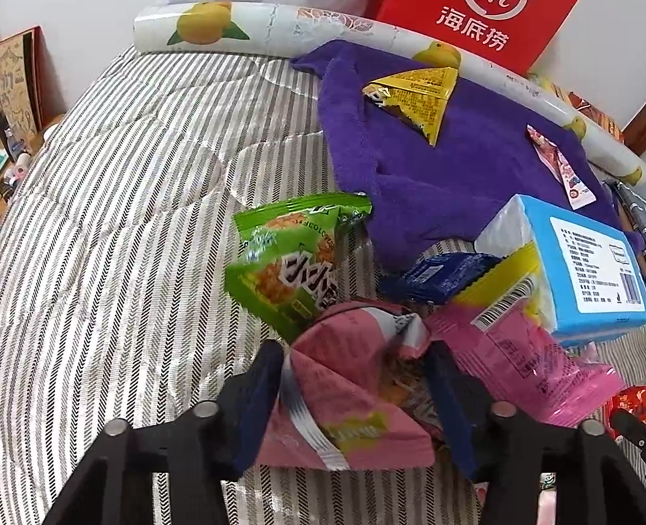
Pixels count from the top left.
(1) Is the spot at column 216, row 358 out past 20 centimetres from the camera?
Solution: No.
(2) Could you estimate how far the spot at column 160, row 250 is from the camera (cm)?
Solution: 16.3
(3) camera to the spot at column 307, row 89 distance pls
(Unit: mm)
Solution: 271
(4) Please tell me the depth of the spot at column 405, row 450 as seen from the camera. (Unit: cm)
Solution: 8.9
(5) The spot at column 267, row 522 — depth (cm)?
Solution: 10.7
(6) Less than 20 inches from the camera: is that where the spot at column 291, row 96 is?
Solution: Yes.
